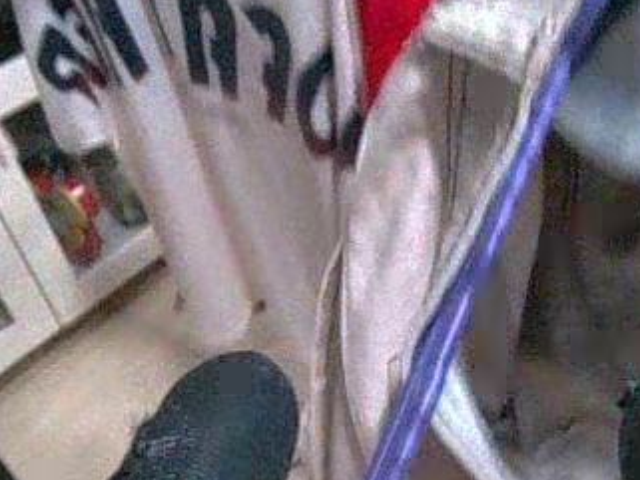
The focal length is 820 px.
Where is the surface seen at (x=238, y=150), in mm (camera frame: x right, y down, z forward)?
(-74, -81, 778)

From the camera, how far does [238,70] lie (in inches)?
28.24

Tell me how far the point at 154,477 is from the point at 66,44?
2.455ft

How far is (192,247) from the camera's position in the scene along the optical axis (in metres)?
0.856

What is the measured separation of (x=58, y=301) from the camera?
1.299m

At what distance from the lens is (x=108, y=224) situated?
1.379 metres

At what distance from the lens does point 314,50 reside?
65.3cm

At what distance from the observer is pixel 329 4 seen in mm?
621

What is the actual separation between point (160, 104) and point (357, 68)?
0.726 ft

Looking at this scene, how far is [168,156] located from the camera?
79.8cm

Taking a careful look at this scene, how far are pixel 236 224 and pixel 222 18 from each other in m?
0.231

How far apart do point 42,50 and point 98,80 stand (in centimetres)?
5.2

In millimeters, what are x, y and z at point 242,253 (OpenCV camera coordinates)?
(-82, 17, 887)

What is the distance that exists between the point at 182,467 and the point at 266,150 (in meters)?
0.691

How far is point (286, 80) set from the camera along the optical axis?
2.272ft

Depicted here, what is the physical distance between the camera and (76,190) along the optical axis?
1.297 metres

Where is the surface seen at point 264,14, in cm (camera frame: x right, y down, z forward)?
(-4.2, -17.4, 66.8)
